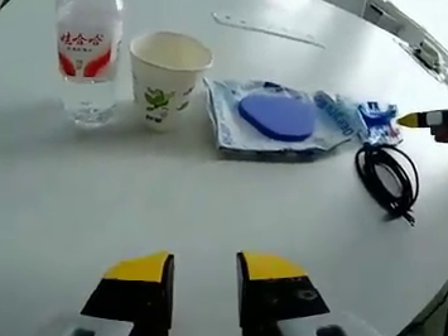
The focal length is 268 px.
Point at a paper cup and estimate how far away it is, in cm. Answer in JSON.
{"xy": [167, 77], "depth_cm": 21.1}
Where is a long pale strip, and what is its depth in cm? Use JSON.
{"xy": [268, 29], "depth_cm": 54.2}
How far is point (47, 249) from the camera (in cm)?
15.8
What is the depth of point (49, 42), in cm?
32.2
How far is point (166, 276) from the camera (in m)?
0.089
